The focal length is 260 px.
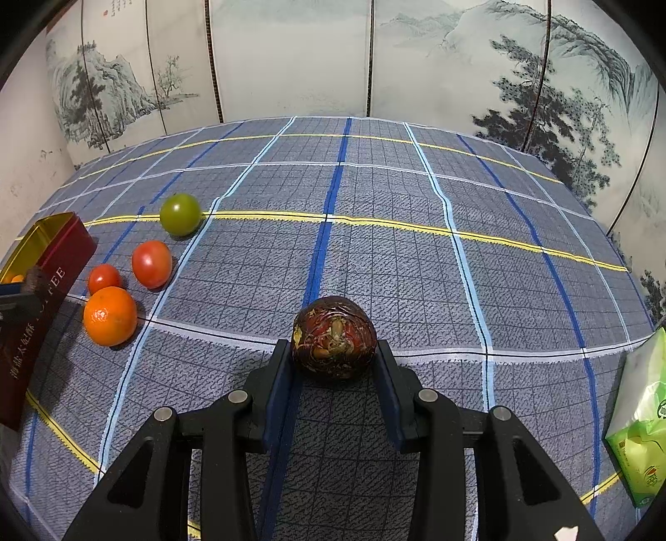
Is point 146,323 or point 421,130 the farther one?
point 421,130

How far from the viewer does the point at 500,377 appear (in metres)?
0.113

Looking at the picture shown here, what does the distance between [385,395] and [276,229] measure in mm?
147

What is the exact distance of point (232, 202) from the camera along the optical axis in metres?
0.218

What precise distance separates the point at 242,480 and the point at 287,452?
0.057 m

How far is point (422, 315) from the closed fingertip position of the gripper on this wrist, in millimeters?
56

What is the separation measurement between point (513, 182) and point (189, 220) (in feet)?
1.279

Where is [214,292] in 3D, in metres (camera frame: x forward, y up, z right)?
(0.152, -0.007, -0.074)

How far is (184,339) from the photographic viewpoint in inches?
5.15

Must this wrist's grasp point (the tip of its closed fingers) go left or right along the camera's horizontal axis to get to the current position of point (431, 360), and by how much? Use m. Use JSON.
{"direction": "right", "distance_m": 0.052}

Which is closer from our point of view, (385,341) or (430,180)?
(385,341)

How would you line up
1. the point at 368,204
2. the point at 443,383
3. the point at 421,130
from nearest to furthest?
the point at 443,383
the point at 368,204
the point at 421,130

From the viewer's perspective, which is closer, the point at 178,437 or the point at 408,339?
the point at 178,437

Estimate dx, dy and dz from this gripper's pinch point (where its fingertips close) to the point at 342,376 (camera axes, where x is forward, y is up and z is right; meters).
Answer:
(-0.026, -0.003, 0.004)

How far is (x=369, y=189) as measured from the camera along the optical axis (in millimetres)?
228

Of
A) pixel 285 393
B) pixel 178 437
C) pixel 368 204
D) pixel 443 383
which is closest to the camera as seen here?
pixel 178 437

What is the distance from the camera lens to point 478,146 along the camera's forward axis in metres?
0.355

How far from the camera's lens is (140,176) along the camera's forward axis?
0.292 metres

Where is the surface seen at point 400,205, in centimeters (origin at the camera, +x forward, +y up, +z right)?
(21.2, 6.7, 6.1)

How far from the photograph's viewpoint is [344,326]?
10.2 centimetres

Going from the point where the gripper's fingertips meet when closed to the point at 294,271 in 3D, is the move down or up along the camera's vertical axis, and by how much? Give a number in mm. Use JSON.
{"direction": "up", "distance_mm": 43}

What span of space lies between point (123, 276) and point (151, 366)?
9.7cm

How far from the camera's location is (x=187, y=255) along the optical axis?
17.5 cm

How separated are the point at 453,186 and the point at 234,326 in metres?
0.252

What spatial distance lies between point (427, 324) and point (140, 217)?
290 millimetres

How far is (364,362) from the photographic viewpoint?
0.103 metres

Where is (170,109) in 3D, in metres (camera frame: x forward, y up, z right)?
(0.756, 0.754, -0.702)
